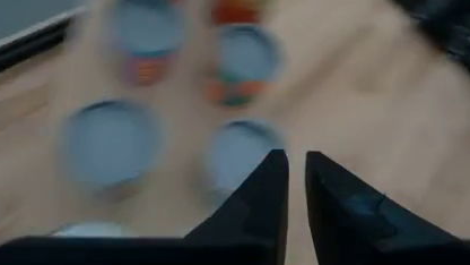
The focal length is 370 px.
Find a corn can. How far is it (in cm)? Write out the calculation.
Pixel: (246, 63)
Opposite edges: (232, 105), (256, 25)
Size in the image = √((256 - 232)² + (105 - 25)²) = 84 px
Actual size ≈ 7.8 cm
Depth = focal length × actual size / size in the image = 370 × 7.8 / 84 = 34.4 cm
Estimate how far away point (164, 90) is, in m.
0.342
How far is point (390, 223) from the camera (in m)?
0.064
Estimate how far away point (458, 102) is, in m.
0.710
